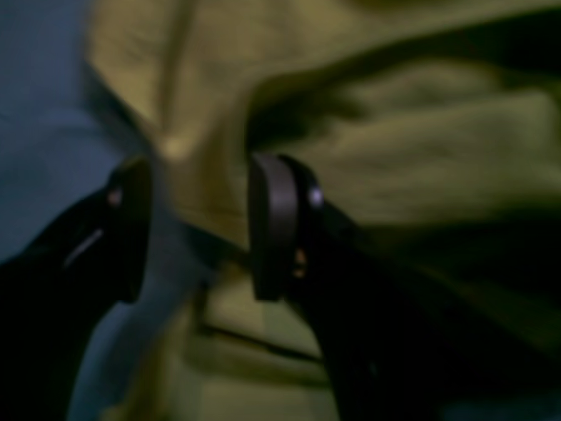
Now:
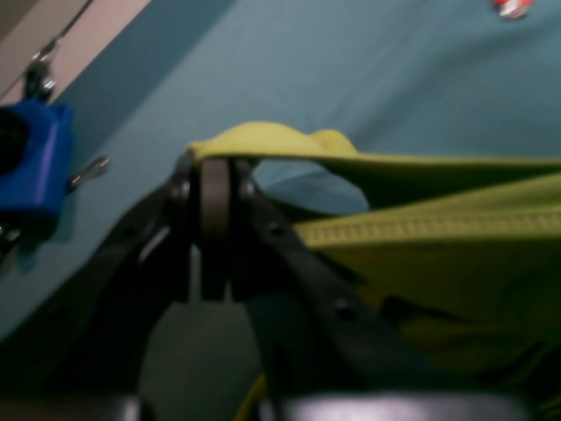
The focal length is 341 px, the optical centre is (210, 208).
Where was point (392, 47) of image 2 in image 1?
out of view
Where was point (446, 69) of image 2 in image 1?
out of view
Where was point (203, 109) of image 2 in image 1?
out of view
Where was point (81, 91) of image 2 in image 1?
out of view
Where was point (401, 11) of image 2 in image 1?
out of view
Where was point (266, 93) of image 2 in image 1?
out of view
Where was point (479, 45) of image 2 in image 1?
out of view
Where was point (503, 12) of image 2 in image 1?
out of view
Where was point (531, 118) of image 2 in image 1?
out of view
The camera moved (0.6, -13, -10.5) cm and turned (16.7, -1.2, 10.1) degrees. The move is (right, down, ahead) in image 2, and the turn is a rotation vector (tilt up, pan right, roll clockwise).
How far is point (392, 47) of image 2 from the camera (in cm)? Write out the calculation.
In image 1: out of view, so can't triangulate
Estimated depth ≈ 32.1 cm
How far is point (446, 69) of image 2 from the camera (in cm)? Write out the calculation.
In image 1: out of view, so can't triangulate
Estimated depth ≈ 30.6 cm
